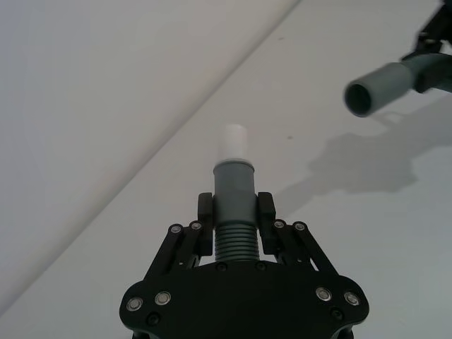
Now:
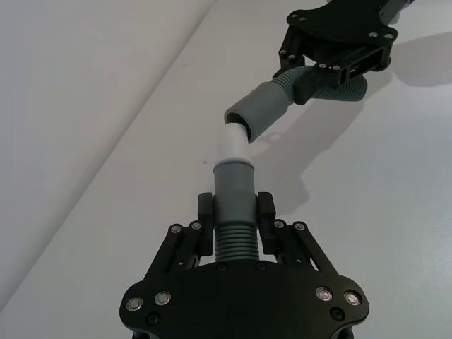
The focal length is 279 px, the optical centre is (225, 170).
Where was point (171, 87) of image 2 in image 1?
[264, 59]
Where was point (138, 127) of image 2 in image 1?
[225, 93]
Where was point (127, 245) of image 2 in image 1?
hidden
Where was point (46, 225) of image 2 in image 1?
[130, 170]
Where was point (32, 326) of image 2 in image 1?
[111, 252]
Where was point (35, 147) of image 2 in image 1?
[135, 96]
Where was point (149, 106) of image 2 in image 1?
[239, 75]
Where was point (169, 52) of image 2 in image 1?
[266, 24]
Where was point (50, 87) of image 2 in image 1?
[157, 41]
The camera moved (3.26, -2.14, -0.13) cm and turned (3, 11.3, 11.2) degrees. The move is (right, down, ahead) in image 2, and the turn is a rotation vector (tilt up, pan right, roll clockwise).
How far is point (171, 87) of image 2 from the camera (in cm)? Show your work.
In image 1: (264, 59)
Lens distortion: small
With the camera's turn undone = (264, 59) rotated by (-3, -11.3, -11.2) degrees = (188, 76)
Parallax in x = 188 - 171 = 17 px
Pixels from centre = 188 - 225 = -37 px
Depth = (focal length · move right - pixels from centre · move ahead) / parallax = (279 · 3.26 - (-37) · (-0.13)) / 17 = (909.54 - 4.81) / 17 = 904.73 / 17 = 53.2 cm
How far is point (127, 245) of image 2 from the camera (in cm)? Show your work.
In image 1: hidden, so can't triangulate
Depth by eye ≈ 33.3 cm
